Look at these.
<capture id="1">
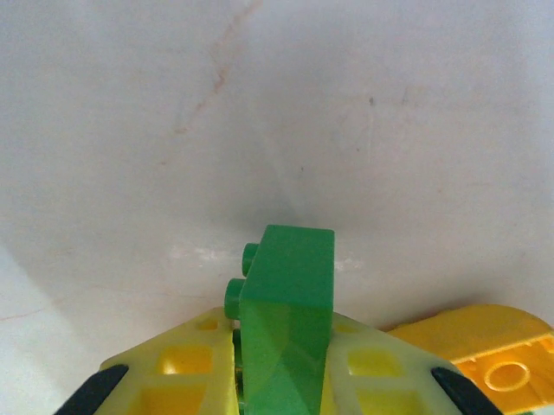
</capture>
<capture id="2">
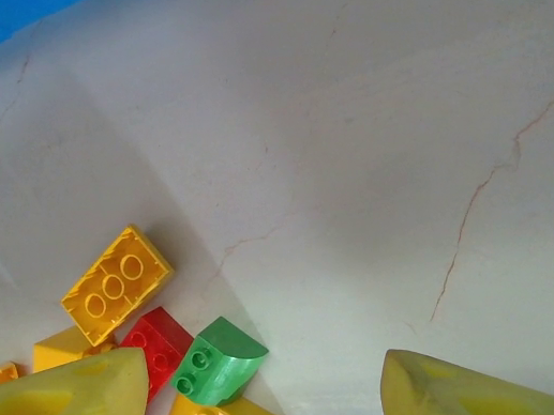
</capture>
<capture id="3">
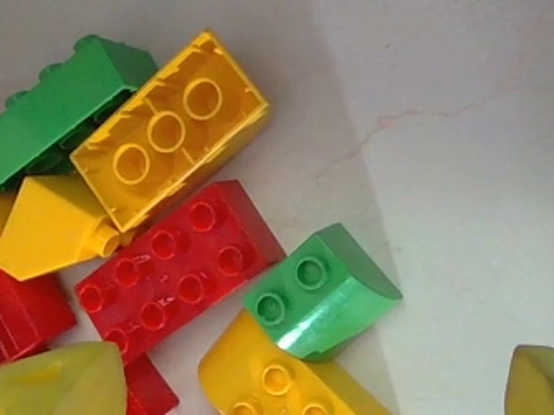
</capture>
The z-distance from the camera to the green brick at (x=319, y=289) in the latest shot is 18.5 centimetres.
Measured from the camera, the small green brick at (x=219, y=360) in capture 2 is 19.1 centimetres away.
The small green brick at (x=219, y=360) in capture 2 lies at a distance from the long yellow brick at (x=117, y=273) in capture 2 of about 6.9 centimetres.
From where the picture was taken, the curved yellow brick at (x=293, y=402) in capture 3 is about 20.0 centimetres away.
